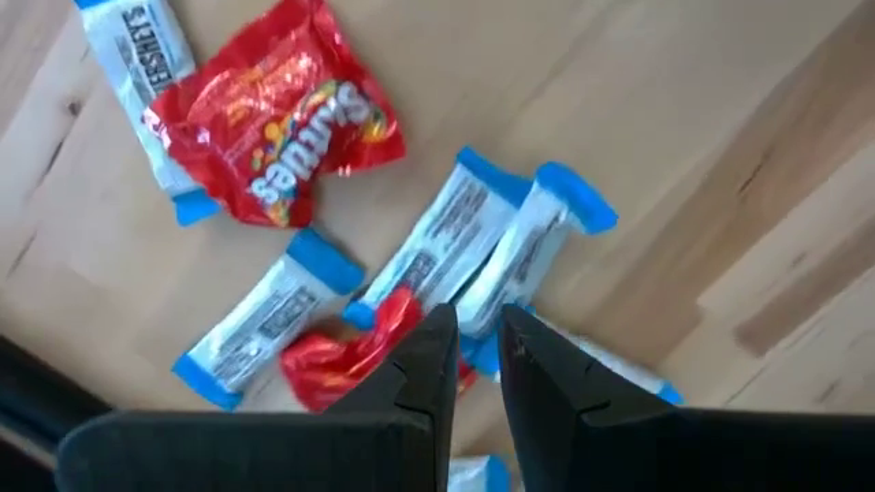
**Question:** how much sideways and how much vertical for the gripper to target the red packet
Use centimetres.
**Answer:** Left 6.3 cm / up 3.9 cm

**Question:** How far forward is the red packet, measured from the fingertips along where the gripper points? Use centimetres.
**Answer:** 6.8 cm

